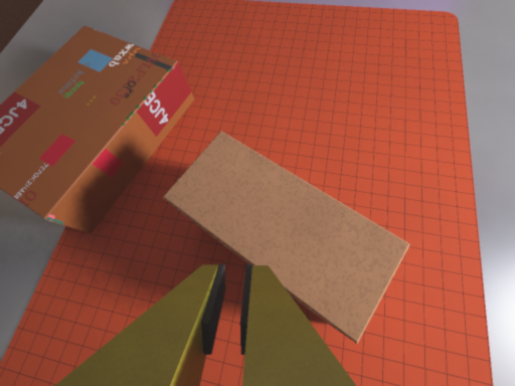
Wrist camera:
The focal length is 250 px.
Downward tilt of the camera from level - 68 degrees
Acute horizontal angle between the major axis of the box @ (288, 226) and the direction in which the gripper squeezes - 36 degrees
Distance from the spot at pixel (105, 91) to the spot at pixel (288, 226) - 184mm
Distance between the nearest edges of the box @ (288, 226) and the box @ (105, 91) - 75mm
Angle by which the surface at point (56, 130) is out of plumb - 90 degrees
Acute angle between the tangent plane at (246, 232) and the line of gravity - 90 degrees
